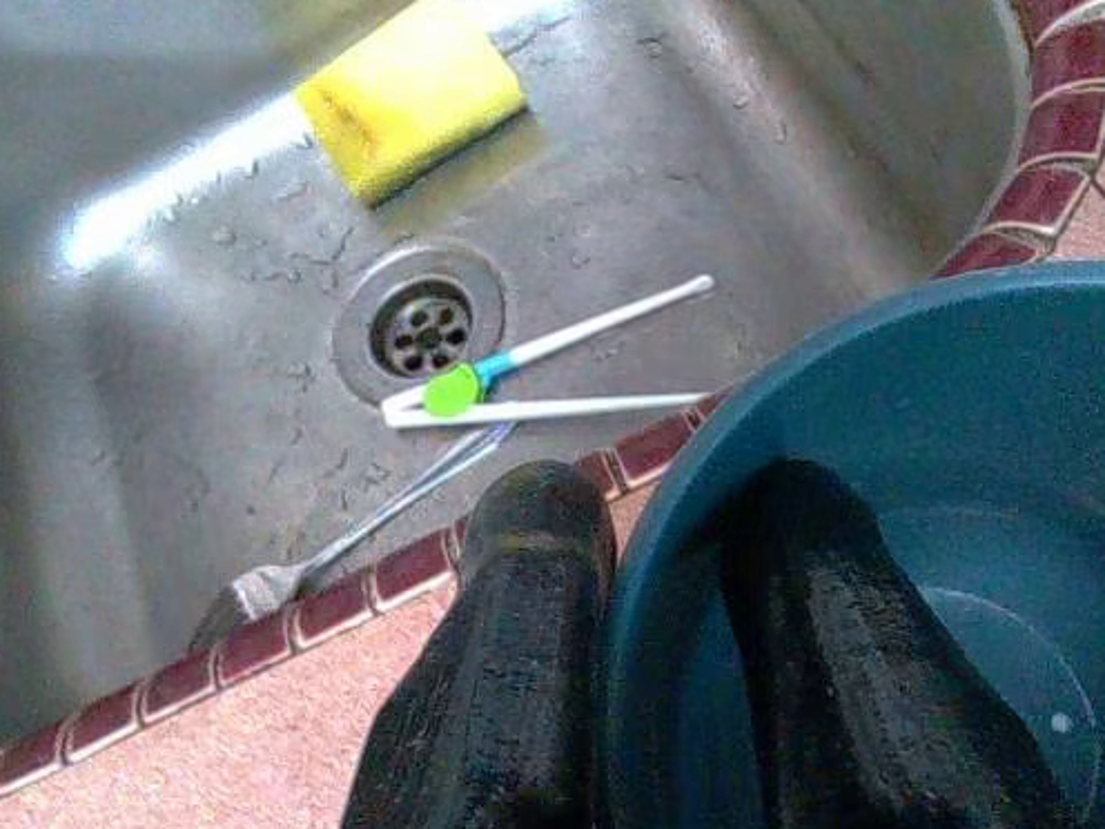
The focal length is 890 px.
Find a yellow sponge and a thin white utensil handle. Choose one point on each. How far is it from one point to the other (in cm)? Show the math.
Yellow sponge: at (424, 81), depth ~ 41.3 cm
Thin white utensil handle: at (598, 404), depth ~ 37.4 cm
Gap across the image ~ 17.2 cm
Depth gap = 41.3 - 37.4 = 3.9 cm
Distance = sqrt(gap across the image**2 + depth gap**2) = sqrt(17.2**2 + 3.9**2) = 17.6 cm
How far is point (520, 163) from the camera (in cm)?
42.0
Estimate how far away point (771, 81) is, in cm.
37.7
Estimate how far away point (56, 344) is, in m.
0.426
